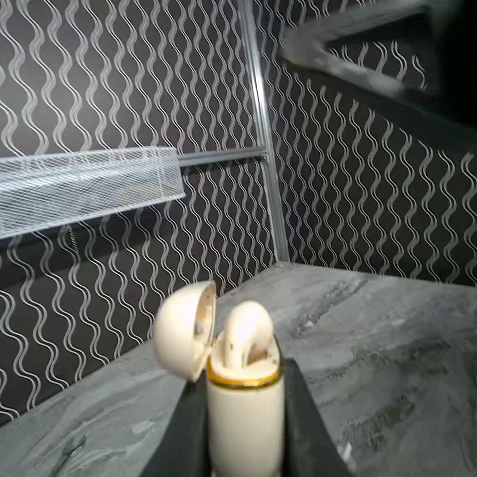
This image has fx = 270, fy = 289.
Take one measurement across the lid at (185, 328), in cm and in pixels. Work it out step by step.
Physical span ~ 1.9 cm
Edges: (154, 325), (212, 332)
Apparent span = sqrt((212 - 154)**2 + (332 - 325)**2) = 58 px
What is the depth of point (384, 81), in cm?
10.6
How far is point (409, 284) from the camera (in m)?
0.675
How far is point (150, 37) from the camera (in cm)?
71.2
